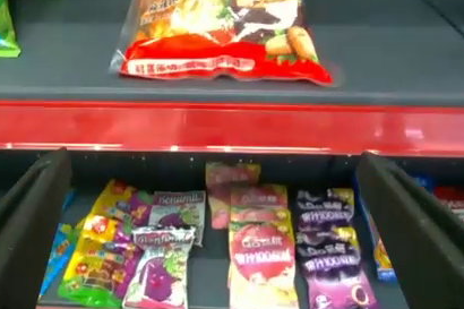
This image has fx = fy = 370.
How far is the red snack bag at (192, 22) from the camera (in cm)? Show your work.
Real size ≈ 15.6 cm
Opposite edges: (126, 20), (307, 26)
Size in pixels = √((307 − 126)² + (26 − 20)²) = 181 px
Depth = focal length × real size / size in pixels = 370 × 15.6 / 181 = 31.9 cm
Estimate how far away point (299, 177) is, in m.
0.765
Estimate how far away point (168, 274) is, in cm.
62.1
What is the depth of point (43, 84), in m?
0.311
